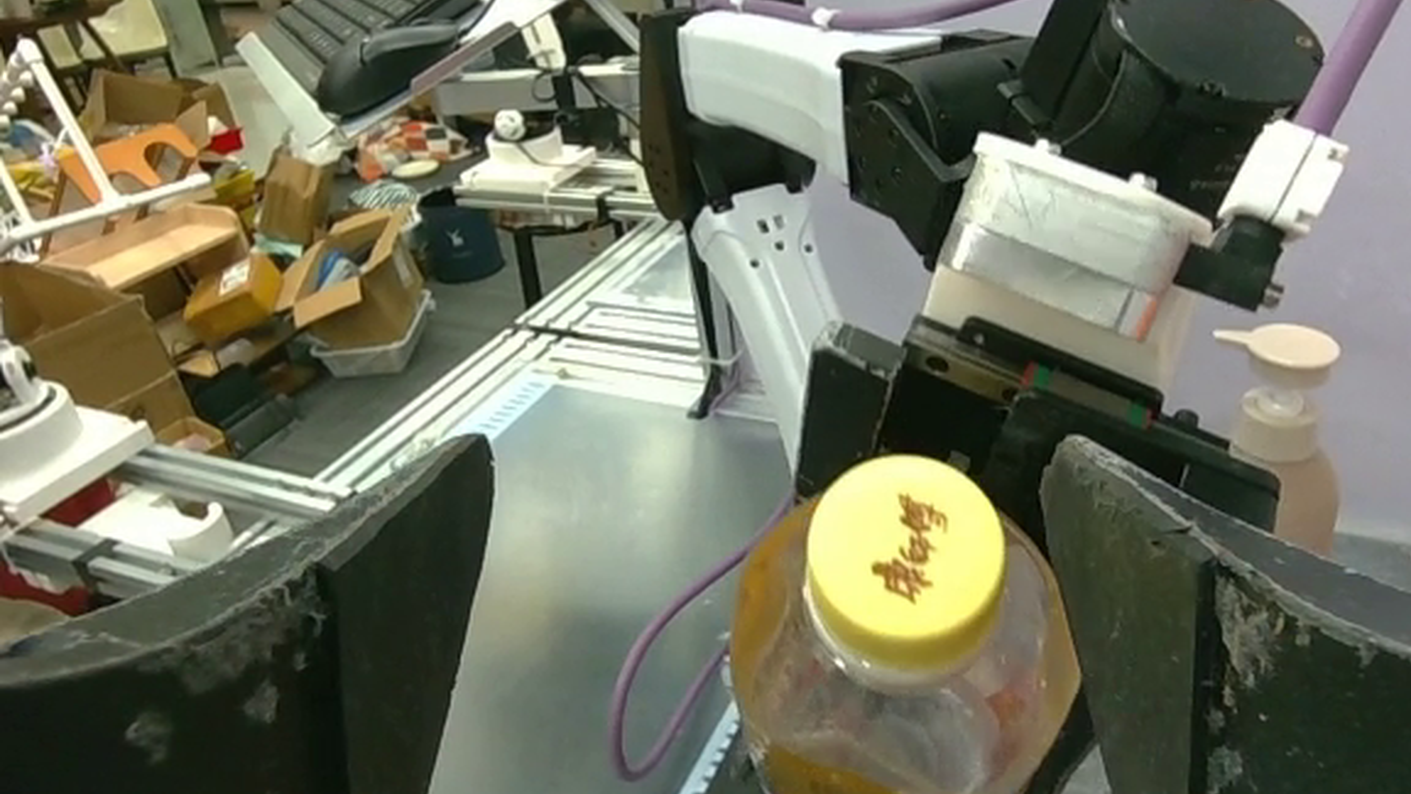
Jaw opening for the yellow cap located at (907,550)?

2.9 cm

what depth is the bottle located at (890,604) at

13.9 cm

Please tell me the depth of the white cap located at (1292,359) as seen from the camera.

52.5 cm

